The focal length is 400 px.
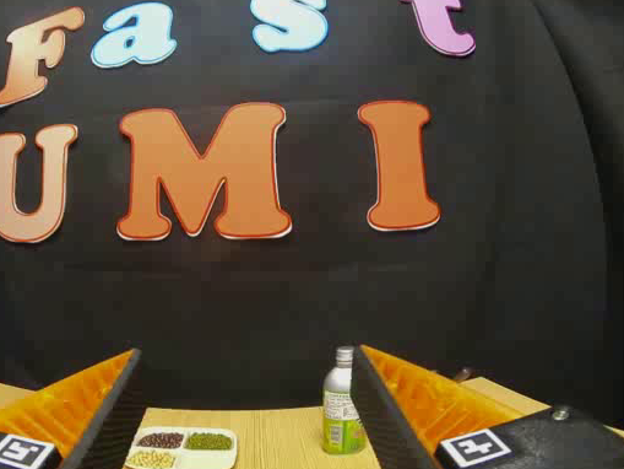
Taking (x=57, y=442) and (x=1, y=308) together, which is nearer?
(x=57, y=442)

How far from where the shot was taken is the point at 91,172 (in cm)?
80.5

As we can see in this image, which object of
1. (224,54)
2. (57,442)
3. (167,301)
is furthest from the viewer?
(224,54)

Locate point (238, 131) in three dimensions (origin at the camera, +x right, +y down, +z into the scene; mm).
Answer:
(-156, -252, 831)

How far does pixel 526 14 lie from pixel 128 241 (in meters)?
1.320

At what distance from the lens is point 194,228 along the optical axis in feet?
2.593

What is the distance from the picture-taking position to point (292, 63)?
88.5 cm

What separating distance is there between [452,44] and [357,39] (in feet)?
0.909

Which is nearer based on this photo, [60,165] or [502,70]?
[60,165]

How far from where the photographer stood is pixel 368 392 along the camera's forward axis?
127mm

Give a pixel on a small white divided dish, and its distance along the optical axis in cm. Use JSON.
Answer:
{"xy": [182, 452], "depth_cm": 45.3}

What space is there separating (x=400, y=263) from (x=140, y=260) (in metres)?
0.534

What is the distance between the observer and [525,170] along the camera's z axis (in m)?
0.863

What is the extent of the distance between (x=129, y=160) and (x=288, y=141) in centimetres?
35.9

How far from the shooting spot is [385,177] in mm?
842

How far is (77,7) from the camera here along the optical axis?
89.7 centimetres

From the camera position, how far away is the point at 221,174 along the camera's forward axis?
812 millimetres

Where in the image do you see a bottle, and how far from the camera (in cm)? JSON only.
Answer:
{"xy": [340, 403], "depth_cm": 46.9}

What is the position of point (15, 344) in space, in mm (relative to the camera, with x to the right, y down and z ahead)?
(-723, 350, 783)
